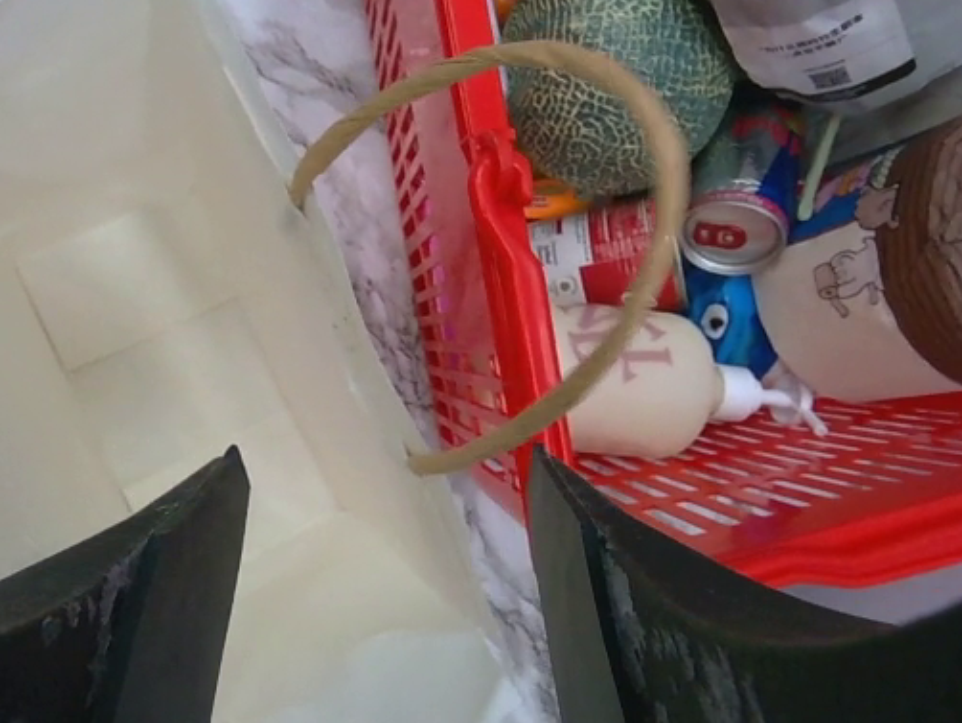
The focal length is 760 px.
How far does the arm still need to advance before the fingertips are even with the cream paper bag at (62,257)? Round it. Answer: Roughly 25 cm.
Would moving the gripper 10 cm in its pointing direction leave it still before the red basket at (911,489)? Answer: No.
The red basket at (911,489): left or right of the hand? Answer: Right.
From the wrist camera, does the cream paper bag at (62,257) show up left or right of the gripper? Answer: Left, judging by the image.
